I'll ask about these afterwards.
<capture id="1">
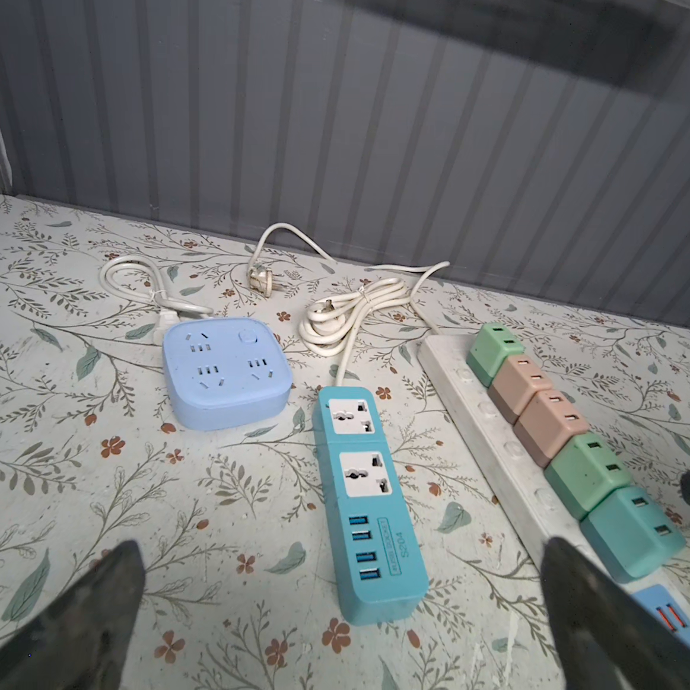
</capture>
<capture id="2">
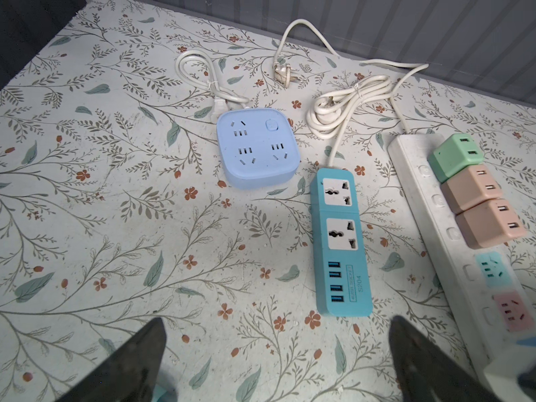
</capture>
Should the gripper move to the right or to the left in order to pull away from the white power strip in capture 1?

left

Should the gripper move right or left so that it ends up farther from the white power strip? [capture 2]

left

